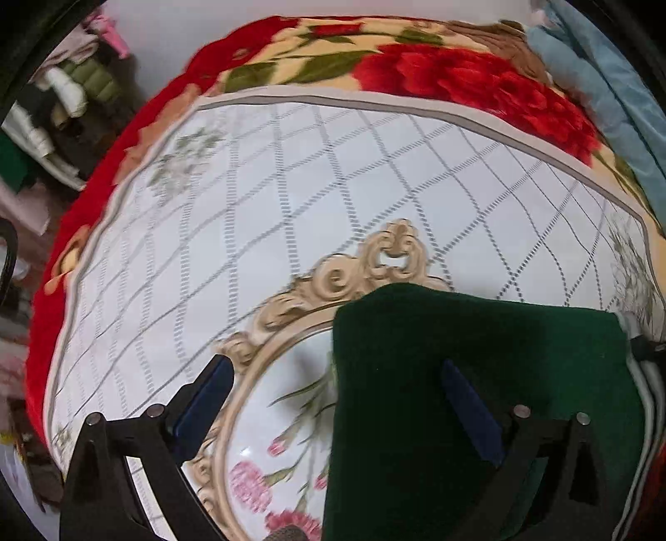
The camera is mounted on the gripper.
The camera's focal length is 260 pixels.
Give me the range from the camera to the red floral blanket seen at 458,79.
a) 16.2 centimeters
b) 5.4 centimeters
c) 28.0 centimeters
d) 9.4 centimeters
-> c
camera to the white quilted mat seen at 291,200 distance pls
a) 21.9 centimeters
b) 12.5 centimeters
-> a
Please report the distance between the lens and the spot at 278,363.
a) 26.4 centimeters
b) 17.2 centimeters
-> b
So how far away from us is the spot at 353,93 in this picture?
a) 2.7 centimeters
b) 28.3 centimeters
c) 12.9 centimeters
d) 5.9 centimeters
-> b
Order the spot at 161,344 and the spot at 504,108 by distance to the camera: which is closest?
a) the spot at 161,344
b) the spot at 504,108
-> a
What's the additional depth of the spot at 248,169 compared with the spot at 550,230?
a) 7.4 centimeters
b) 14.6 centimeters
-> a
I want to know how far the spot at 277,299 is from the camera.
a) 144.2 centimeters
b) 18.9 centimeters
c) 73.2 centimeters
d) 37.2 centimeters
-> b
Give me the direct distance from the red floral blanket seen at 458,79 to the white quilted mat seen at 291,200.
a) 166.1 centimeters
b) 35.6 centimeters
c) 359.1 centimeters
d) 76.9 centimeters
-> b
